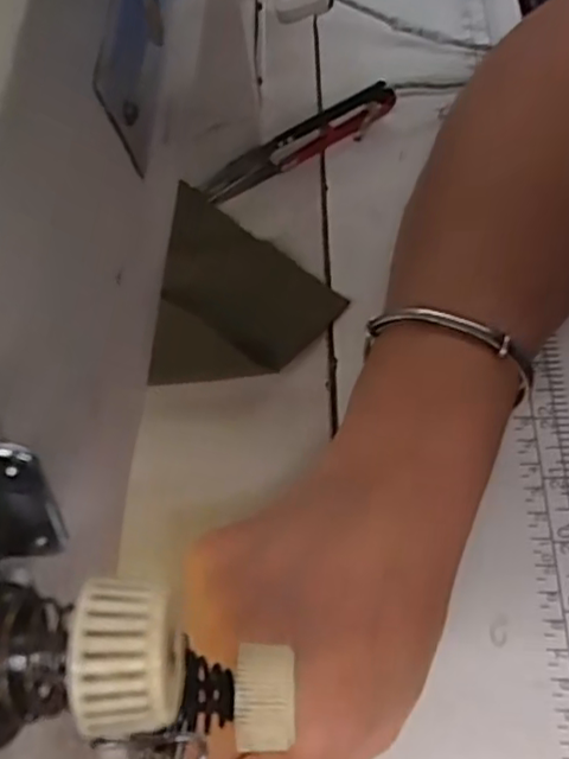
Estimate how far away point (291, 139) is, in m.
0.36
